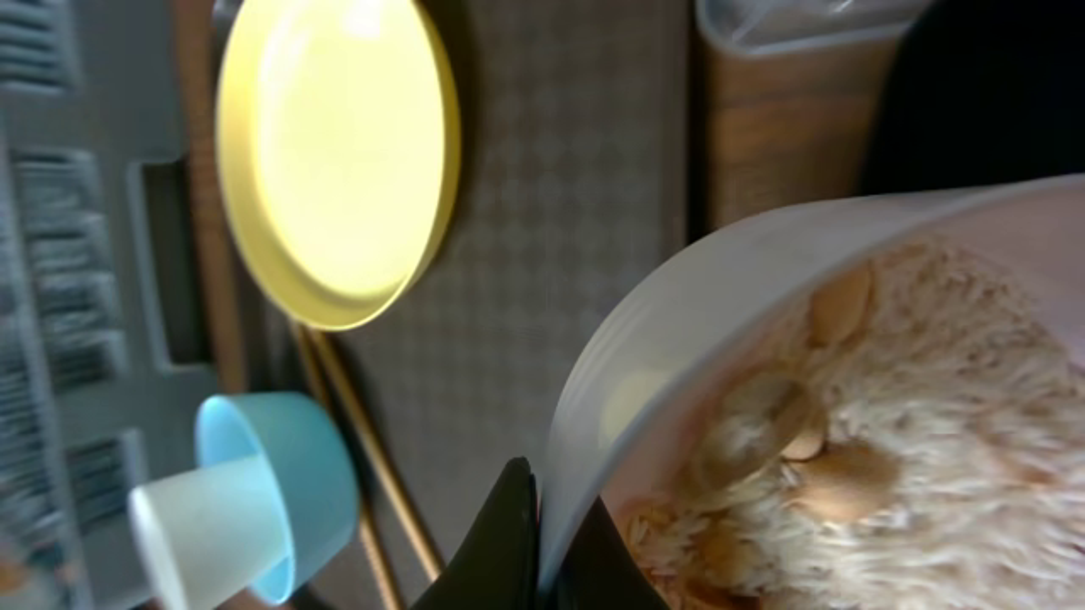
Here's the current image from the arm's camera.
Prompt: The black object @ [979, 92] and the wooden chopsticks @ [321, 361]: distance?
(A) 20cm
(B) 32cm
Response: (B)

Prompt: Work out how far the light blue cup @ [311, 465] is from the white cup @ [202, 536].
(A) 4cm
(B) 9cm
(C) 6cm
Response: (C)

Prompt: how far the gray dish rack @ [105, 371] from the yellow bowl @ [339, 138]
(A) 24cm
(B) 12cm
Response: (A)

